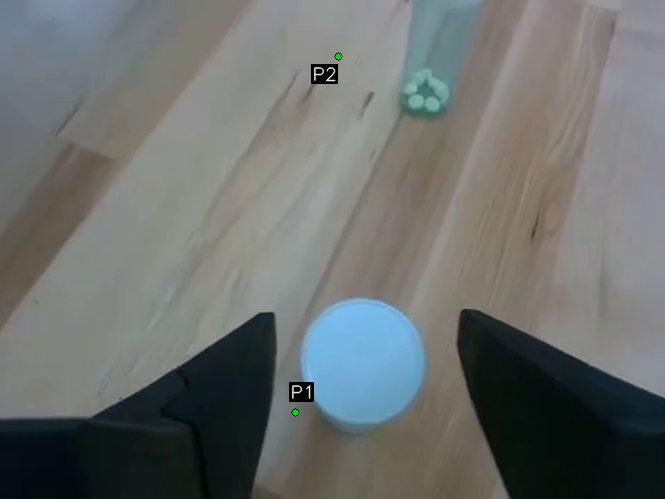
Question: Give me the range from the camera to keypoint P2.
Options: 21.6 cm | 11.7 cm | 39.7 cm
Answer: 21.6 cm

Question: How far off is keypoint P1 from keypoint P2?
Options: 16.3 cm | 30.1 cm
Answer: 16.3 cm

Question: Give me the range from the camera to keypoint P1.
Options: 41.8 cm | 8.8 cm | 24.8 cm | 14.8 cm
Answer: 14.8 cm

